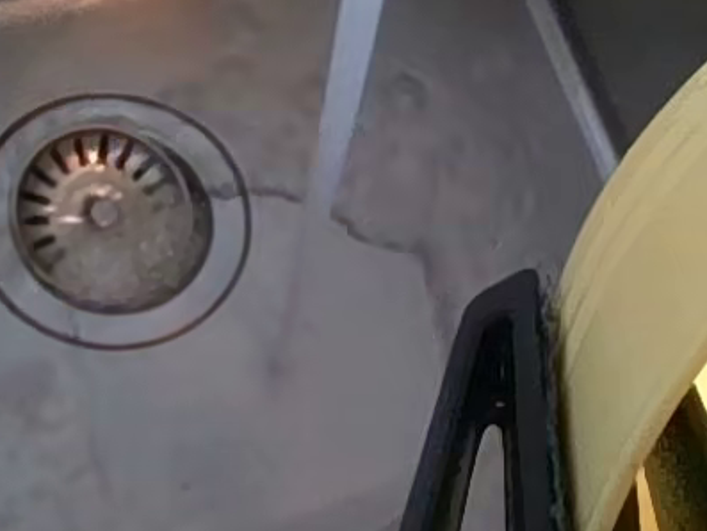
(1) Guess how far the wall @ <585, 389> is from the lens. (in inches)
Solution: 4.0 in.
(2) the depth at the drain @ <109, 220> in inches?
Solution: 21.1 in.
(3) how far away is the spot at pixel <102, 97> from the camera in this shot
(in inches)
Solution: 21.9 in.
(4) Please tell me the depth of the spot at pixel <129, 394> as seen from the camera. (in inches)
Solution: 20.1 in.
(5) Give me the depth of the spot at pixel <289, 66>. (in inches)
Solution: 22.7 in.
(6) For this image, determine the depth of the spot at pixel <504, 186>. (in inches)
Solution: 22.6 in.
